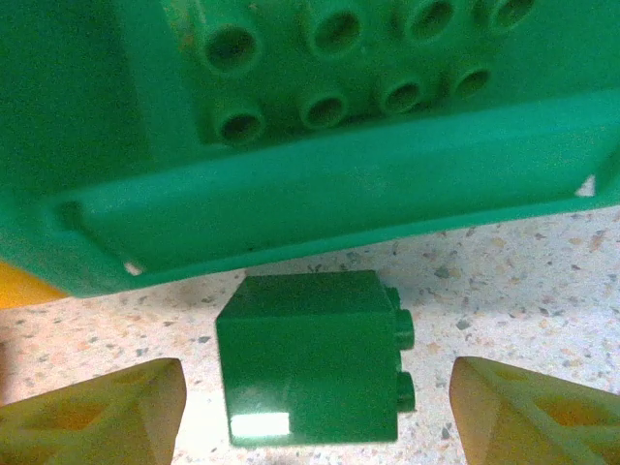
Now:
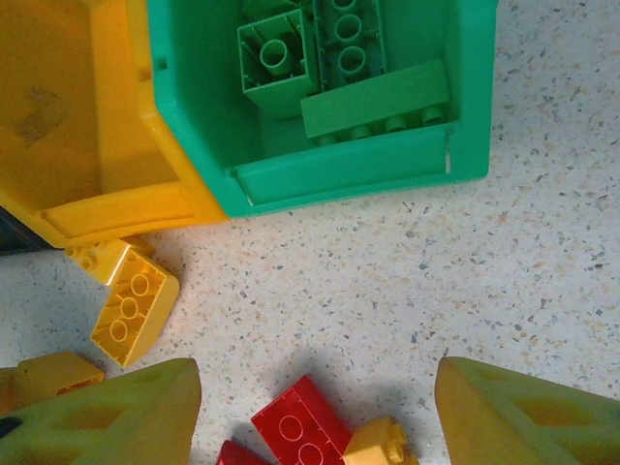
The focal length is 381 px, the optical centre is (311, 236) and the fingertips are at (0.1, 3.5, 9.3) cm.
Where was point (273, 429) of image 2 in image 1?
out of view
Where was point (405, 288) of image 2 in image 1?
[433, 360]
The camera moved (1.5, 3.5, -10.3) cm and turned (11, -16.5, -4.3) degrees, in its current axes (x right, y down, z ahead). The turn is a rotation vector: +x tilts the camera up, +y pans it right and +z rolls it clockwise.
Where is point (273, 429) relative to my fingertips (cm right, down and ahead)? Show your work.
Match in image 1: out of view, so can't triangulate
Depth by eye ~ 19.1 cm
Right of the camera = (x - centre x) * depth / focal length = (273 - 311) * 19.1 / 381 = -1.9 cm
Down from the camera = (y - centre y) * depth / focal length = (429 - 236) * 19.1 / 381 = 9.7 cm
From the fingertips = (right, down, depth) - fingertips = (-1.9, 9.7, 19.1) - (0.1, 3.5, 9.3) = (-2.0, 6.2, 9.8) cm
Would the fingertips close on that exact spot? no
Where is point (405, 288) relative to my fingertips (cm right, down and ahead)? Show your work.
Match in image 1: (433, 360)
Lens distortion: small
Corrected for the turn = (433, 360) rotated by (-11, 16.5, 4.3) degrees = (575, 492)
Parallax in y = 492 - 288 = 204 px
Pixels from centre = 492 - 236 = 256 px
Depth = (focal length * move down - pixels from centre * move ahead) / parallax = (381 * 3.5 - 256 * (-10.3)) / 204 = (1333.5 - (-2636.8)) / 204 = 3970.3 / 204 = 19.5 cm
Right of the camera = (x - centre x) * depth / focal length = (405 - 311) * 19.5 / 381 = 4.8 cm
Down from the camera = (y - centre y) * depth / focal length = (288 - 236) * 19.5 / 381 = 2.7 cm
From the fingertips = (right, down, depth) - fingertips = (4.8, 2.7, 19.5) - (0.1, 3.5, 9.3) = (4.7, -0.8, 10.2) cm
Would the fingertips close on that exact spot? no
